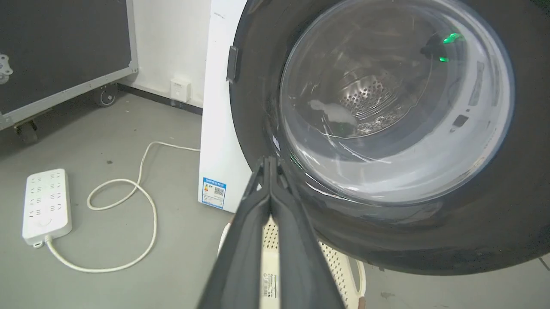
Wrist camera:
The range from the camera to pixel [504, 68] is 32 cm.
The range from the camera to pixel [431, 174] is 44 cm.
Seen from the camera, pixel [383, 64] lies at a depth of 39 cm.
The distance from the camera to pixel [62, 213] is 52 cm.
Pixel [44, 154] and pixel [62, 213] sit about 34 cm from each other.
